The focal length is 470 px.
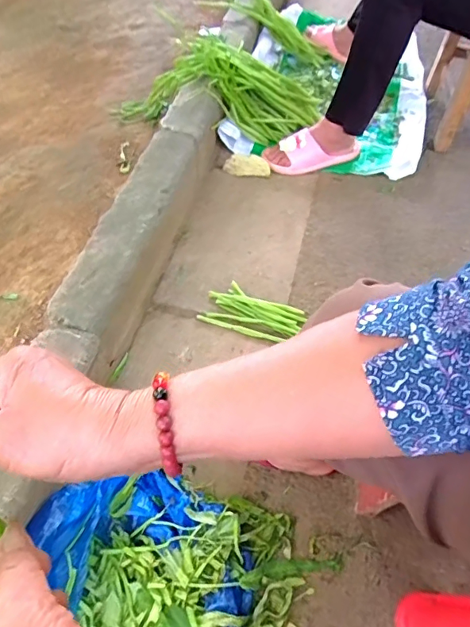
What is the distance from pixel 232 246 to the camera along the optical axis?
3.140ft

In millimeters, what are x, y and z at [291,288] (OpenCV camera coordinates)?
(111, -49, 910)

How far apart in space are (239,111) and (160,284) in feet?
1.55

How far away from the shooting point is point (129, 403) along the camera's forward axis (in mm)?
254

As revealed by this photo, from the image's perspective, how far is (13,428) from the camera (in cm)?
23.9

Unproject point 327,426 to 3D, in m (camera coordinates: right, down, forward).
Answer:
(0.048, 0.059, 0.244)

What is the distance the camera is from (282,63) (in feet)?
4.31

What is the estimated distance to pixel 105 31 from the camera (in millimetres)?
1317

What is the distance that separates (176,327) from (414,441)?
64.0cm

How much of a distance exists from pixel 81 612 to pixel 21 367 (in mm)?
486

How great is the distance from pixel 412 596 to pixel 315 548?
0.14 metres

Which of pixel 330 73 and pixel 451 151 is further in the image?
pixel 330 73

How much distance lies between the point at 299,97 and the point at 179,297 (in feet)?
1.93

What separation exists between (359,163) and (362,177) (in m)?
0.04

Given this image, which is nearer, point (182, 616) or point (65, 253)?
point (182, 616)

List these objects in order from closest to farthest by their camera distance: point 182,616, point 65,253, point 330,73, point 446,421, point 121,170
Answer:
point 446,421 → point 182,616 → point 65,253 → point 121,170 → point 330,73

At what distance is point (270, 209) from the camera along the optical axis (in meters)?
1.03

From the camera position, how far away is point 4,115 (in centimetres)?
111.5

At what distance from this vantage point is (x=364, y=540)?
0.66 metres

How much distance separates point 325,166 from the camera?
1.07m

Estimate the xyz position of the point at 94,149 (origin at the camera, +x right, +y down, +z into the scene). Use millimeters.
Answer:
(-315, -369, 1050)

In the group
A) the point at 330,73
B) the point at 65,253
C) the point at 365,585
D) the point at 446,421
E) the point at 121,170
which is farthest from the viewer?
the point at 330,73

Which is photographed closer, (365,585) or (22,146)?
(365,585)
